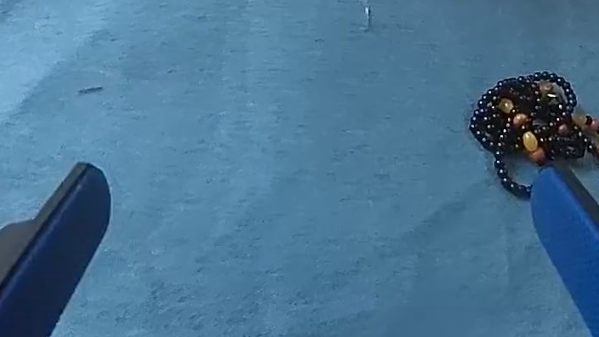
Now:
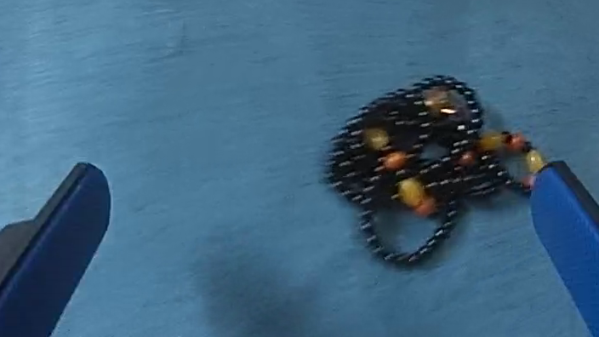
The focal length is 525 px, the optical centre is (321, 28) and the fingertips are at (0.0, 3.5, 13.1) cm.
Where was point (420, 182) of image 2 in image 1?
[535, 136]
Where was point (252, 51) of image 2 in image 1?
[420, 38]
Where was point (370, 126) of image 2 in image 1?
[502, 96]
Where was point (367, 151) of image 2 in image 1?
[499, 112]
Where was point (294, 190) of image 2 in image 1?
[449, 134]
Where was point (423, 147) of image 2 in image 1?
[535, 116]
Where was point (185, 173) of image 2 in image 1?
[375, 111]
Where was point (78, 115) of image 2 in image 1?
[293, 61]
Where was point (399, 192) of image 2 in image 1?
[521, 142]
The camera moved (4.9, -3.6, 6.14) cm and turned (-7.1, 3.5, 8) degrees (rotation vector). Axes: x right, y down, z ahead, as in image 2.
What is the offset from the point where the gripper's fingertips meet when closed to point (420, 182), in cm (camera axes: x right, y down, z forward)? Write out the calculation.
Match in image 1: (535, 136)
Lens distortion: large, but it mostly cancels out here
Corrected for the turn = (535, 136) rotated by (7.1, -3.5, -8) degrees = (504, 41)
Shift in y = 41 − 182 = -141 px
Pixels from centre = 41 − 28 = 13 px
Depth = (focal length × move down − pixels from centre × move ahead) ÷ shift = (525 × (-3.6) − 13 × 6.14) ÷ (-141) = (-1890 − 79.82) ÷ (-141) = -1969.82 ÷ (-141) = 14.0 cm
Right of the camera ≈ 2.8 cm
Down from the camera ≈ 4.3 cm
From the fingertips = (right, down, depth) − fingertips = (2.8, 4.3, 14.0) − (0.0, 3.5, 13.1) = (2.8, 0.8, 0.9) cm
Would the fingertips close on that exact spot? maybe
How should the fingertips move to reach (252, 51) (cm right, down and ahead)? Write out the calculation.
Match in image 1: (420, 38)
Lens distortion: small
Corrected for the turn = (420, 38) rotated by (7.1, -3.5, -8) degrees = (384, -39)
Shift in x = 384 − 252 = 132 px
Pixels from centre = 384 − 321 = 63 px
Depth = (focal length × move right − pixels from centre × move ahead) ÷ shift = (525 × 4.9 − 63 × 6.14) ÷ 132 = (2572.5 − 386.82) ÷ 132 = 2185.68 ÷ 132 = 16.6 cm
Right of the camera = (x − centre x) × depth ÷ focal length = (252 − 321) × 16.6 ÷ 525 = -2.2 cm
Down from the camera = (y − centre y) × depth ÷ focal length = (51 − 28) × 16.6 ÷ 525 = 0.7 cm
From the fingertips = (right, down, depth) − fingertips = (-2.2, 0.7, 16.6) − (0.0, 3.5, 13.1) = (-2.2, -2.8, 3.5) cm
Would the fingertips close on that exact spot? no
